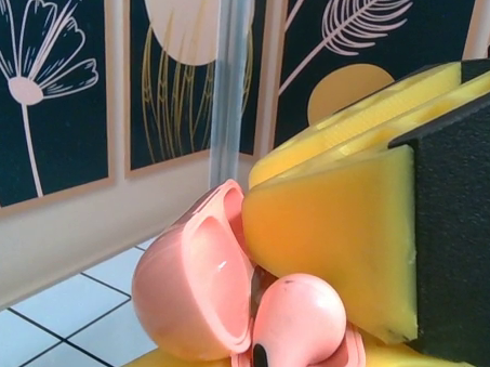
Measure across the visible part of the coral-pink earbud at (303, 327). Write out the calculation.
Physical span ≈ 1.5 cm
Edges: (253, 327), (345, 327)
Span in the image = 345 - 253 = 92 px
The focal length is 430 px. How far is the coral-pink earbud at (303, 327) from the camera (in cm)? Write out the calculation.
Distance = focal length * physical span / span in the image = 430 * 1.5 / 92 = 7.0 cm
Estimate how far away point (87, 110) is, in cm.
57.7
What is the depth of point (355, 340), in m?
0.07
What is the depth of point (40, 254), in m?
0.56
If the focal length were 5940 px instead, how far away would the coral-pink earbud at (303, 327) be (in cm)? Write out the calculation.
Distance = focal length * physical span / span in the image = 5940 * 1.5 / 92 = 96.8 cm
